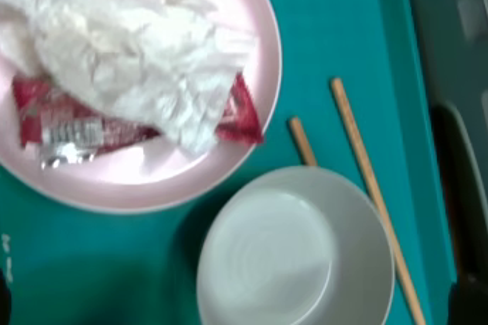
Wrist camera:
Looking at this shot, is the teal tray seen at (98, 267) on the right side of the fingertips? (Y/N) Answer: N
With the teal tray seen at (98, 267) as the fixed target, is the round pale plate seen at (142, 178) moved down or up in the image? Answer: down
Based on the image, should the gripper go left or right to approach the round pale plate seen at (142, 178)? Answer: left
